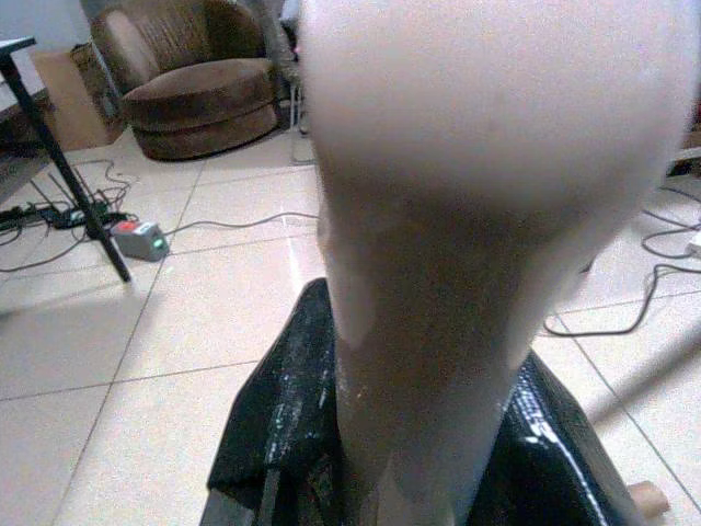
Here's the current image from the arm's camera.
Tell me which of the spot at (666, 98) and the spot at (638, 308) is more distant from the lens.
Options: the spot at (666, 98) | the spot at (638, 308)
the spot at (638, 308)
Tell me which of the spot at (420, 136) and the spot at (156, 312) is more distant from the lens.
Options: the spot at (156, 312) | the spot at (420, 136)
the spot at (156, 312)
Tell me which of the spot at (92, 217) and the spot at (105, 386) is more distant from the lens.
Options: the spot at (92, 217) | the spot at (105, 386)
the spot at (92, 217)
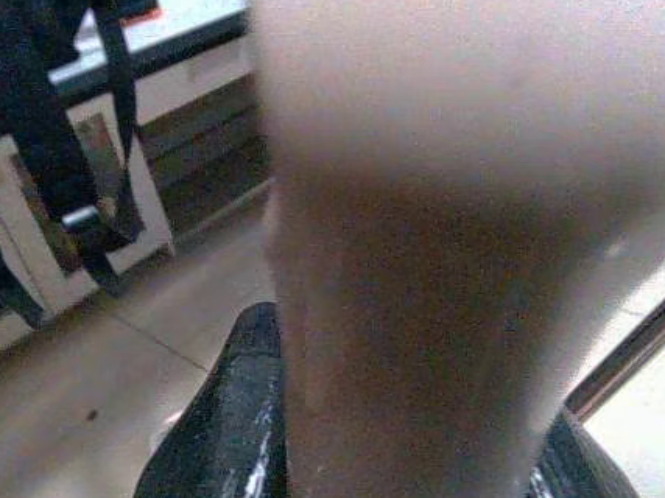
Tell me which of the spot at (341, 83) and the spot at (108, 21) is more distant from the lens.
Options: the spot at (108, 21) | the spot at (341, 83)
the spot at (108, 21)
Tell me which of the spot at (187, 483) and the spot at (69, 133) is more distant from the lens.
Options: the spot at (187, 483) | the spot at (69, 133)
the spot at (69, 133)
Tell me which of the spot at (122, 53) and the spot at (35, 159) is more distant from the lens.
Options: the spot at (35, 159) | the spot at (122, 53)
the spot at (122, 53)
